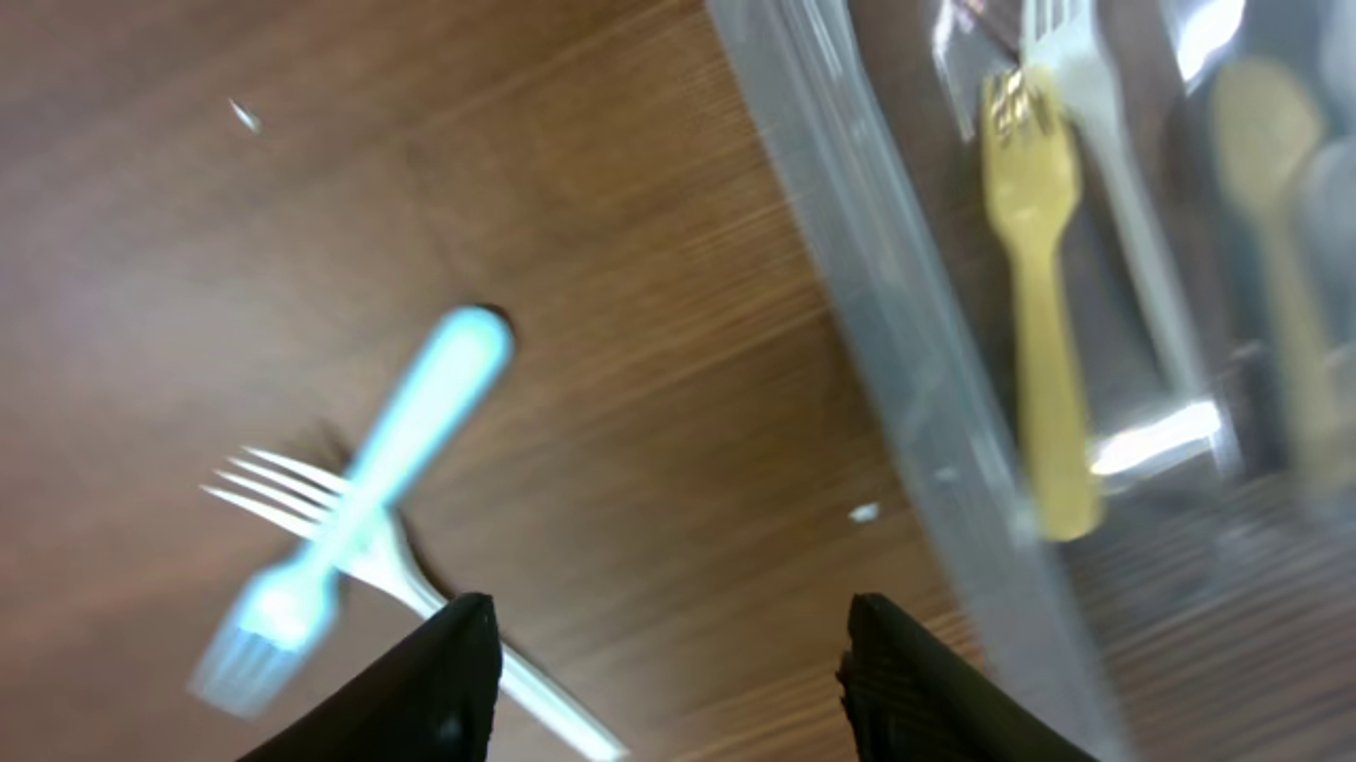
Q1. Suppose someone exchanges the positions of the white fork at column 308, row 490 and the pale handle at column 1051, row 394; where would the pale handle sit relative to the white fork at column 308, row 490 in the photo, right or left?
A1. Left.

Q2. If this image were split down the middle into two tiles, which tile would lack the light blue fork at column 280, row 617, left or right?
A2. Right.

Q3. After turning this image a quarter turn counterclockwise, is the pale handle above or below the light blue fork at column 280, row 617?
A3. Above.

Q4. A curtain is raised over the photo from its bottom edge. Which of the pale handle or the yellow fork at column 1032, row 187 gets covered first?
A4. The pale handle.

Q5. To get the yellow fork at column 1032, row 187 out of the picture by the shortest sideways route, do I slide it right or left?
A5. Right.

